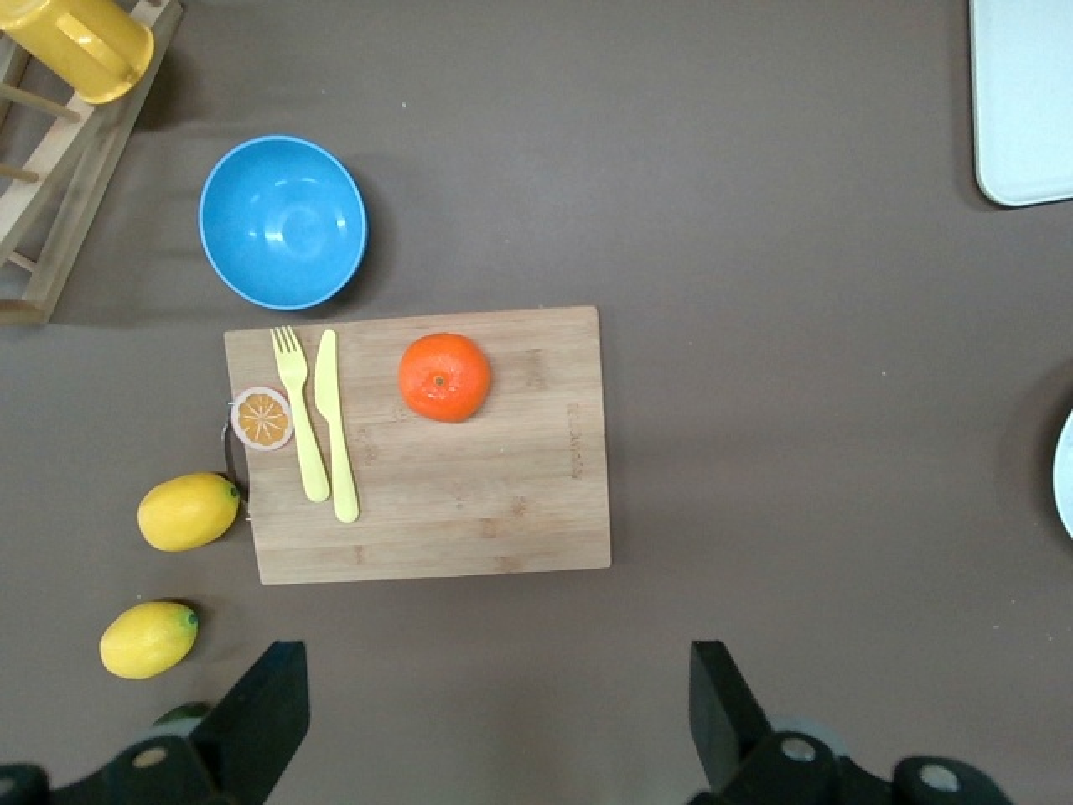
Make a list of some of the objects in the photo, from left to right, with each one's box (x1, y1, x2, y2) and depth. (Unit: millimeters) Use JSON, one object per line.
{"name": "yellow mug", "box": [0, 0, 154, 104], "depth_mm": 454}
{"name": "wooden rack", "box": [0, 0, 183, 324], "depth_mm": 553}
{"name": "yellow lemon", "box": [99, 600, 198, 679], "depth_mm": 579}
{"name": "yellow lemon", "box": [137, 473, 240, 552], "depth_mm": 561}
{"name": "blue bowl", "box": [200, 136, 367, 310], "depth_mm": 553}
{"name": "wooden cutting board", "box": [225, 307, 610, 584], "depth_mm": 586}
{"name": "orange slice", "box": [231, 387, 293, 451], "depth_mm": 577}
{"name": "yellow fork", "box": [272, 327, 330, 501], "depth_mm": 568}
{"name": "yellow knife", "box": [314, 329, 360, 523], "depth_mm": 571}
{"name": "orange tangerine", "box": [397, 332, 491, 423], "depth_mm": 515}
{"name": "white plate", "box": [971, 0, 1073, 206], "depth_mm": 525}

